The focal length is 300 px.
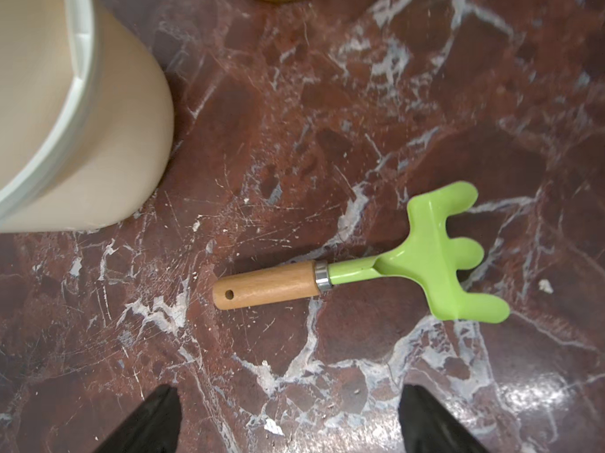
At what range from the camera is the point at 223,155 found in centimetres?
25.0

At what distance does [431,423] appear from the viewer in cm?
7.7

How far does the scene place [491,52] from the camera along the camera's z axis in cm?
19.0

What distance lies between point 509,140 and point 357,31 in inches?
4.80

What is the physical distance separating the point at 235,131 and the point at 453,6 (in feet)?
0.561

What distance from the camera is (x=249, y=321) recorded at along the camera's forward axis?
0.236 m

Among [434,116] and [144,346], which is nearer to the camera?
[434,116]

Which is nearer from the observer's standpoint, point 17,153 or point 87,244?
point 17,153

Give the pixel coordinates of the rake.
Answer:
(356, 275)

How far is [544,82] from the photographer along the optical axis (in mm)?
181

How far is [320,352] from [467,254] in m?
0.115

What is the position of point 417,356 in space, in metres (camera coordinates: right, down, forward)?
(0.073, 0.078, 0.196)

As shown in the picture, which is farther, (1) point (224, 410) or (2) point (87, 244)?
(2) point (87, 244)

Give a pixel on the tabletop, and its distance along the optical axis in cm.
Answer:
(532, 395), 17.7 cm

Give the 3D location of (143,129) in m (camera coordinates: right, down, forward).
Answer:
(-0.118, -0.067, 0.215)

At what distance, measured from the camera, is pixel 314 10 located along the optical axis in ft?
0.749

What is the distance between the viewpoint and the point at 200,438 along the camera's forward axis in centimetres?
24.6

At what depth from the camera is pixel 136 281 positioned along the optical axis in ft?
0.902

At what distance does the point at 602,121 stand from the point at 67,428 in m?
0.491
